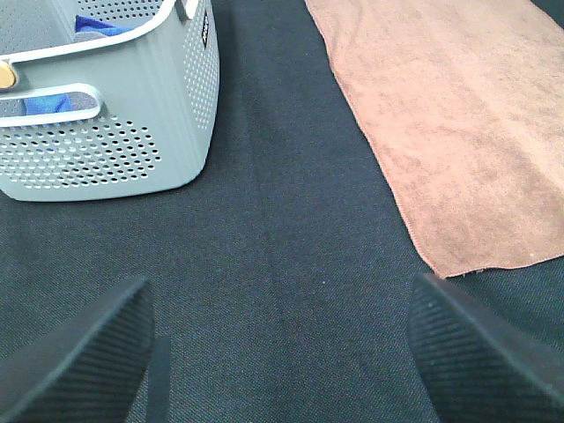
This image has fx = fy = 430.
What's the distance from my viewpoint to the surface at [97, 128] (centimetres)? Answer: Around 39.5 cm.
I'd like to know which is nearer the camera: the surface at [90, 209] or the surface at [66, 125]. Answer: Closer: the surface at [66, 125]
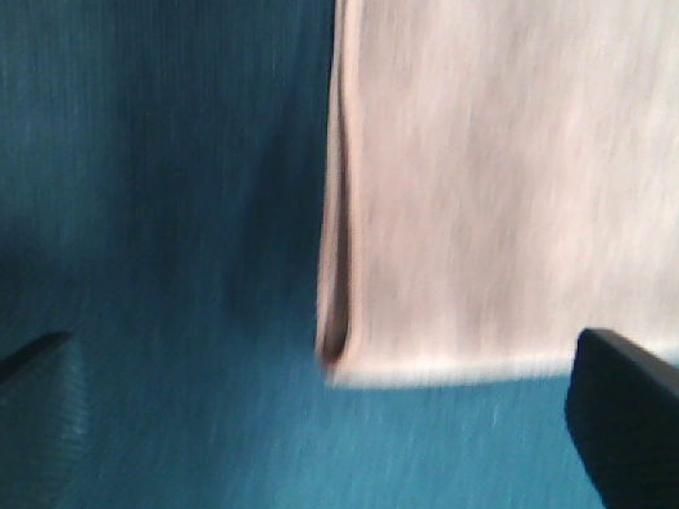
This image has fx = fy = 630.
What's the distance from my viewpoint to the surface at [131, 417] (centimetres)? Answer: Around 15.3 cm.
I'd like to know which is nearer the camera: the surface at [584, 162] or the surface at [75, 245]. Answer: Closer: the surface at [75, 245]
